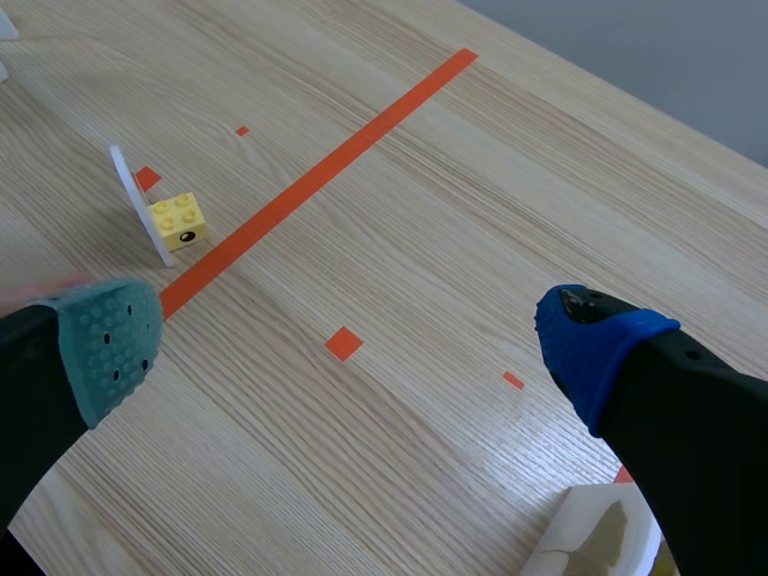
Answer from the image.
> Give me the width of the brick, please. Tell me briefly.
I'd put it at 3.5 cm.
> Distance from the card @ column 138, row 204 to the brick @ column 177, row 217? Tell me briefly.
I get 2.7 cm.
